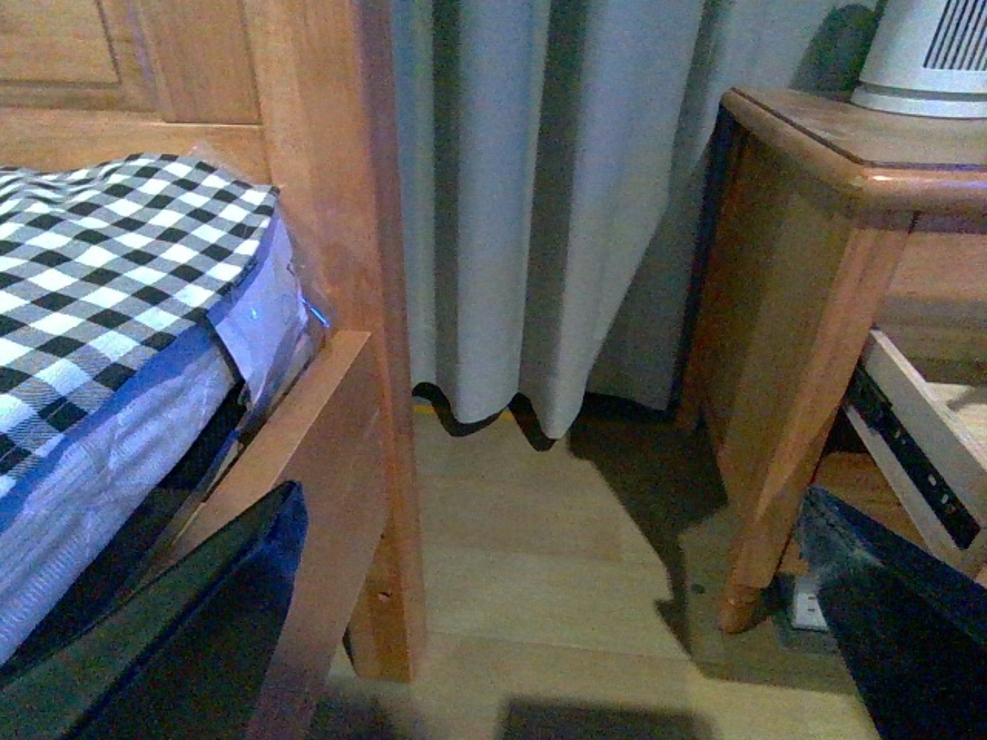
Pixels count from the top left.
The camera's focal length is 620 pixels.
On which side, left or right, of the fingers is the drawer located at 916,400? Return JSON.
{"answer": "right"}
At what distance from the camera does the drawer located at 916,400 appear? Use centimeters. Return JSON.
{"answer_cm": 38.9}
